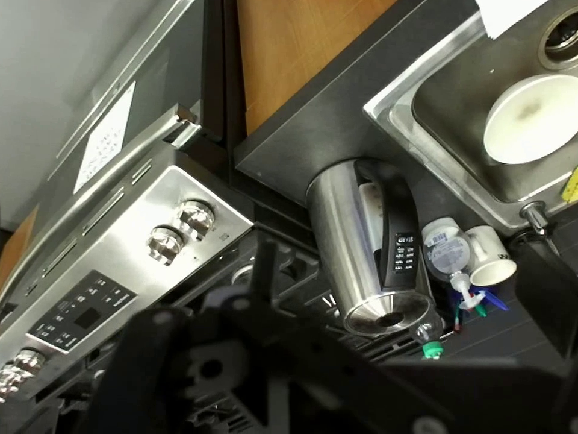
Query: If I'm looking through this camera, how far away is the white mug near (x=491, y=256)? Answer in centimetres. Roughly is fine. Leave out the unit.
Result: 75
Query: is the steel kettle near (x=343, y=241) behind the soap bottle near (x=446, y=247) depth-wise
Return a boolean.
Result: false
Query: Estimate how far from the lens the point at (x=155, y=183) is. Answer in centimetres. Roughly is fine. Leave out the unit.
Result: 57
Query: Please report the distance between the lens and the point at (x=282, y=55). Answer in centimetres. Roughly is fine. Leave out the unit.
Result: 71
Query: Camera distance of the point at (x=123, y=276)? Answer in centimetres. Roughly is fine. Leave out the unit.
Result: 70
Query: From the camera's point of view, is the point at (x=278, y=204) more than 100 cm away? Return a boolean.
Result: false
